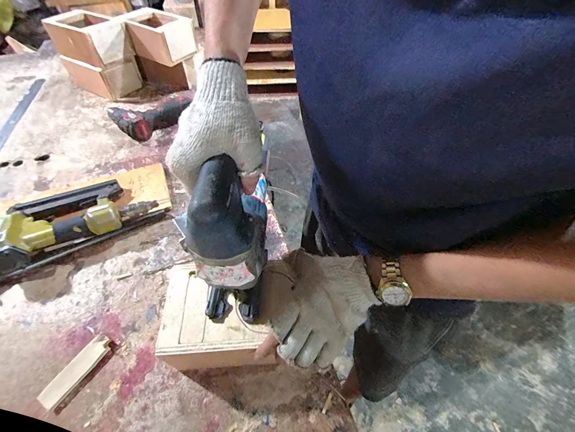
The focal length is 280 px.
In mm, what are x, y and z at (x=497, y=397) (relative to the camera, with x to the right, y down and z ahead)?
(729, 629, 972)

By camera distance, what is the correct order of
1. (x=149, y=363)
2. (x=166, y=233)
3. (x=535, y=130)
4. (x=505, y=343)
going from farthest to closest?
(x=505, y=343) > (x=166, y=233) > (x=149, y=363) > (x=535, y=130)

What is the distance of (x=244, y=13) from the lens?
0.298 metres

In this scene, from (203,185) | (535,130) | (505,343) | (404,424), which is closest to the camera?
(535,130)

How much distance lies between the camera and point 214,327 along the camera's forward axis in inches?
13.73

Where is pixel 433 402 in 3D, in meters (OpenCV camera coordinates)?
(0.513, 0.653, 0.978)

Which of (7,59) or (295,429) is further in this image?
(7,59)

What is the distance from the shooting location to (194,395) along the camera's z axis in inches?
14.75

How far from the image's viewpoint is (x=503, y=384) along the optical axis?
3.291 ft

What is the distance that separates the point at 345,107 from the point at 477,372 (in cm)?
121.5

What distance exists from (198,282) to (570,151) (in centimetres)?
38.1

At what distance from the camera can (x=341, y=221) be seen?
0.411m

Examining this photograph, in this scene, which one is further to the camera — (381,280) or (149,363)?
(149,363)

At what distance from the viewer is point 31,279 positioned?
1.568 feet

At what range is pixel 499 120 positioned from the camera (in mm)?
161

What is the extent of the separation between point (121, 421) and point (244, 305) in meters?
0.213

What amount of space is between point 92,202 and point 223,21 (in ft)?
1.492

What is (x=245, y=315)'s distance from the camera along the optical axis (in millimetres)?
356

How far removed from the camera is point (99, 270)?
49.0 cm

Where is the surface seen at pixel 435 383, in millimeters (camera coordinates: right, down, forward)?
(540, 610, 1019)

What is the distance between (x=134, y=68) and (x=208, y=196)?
0.837m

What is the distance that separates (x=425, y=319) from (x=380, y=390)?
0.874ft

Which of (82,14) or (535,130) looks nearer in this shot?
(535,130)
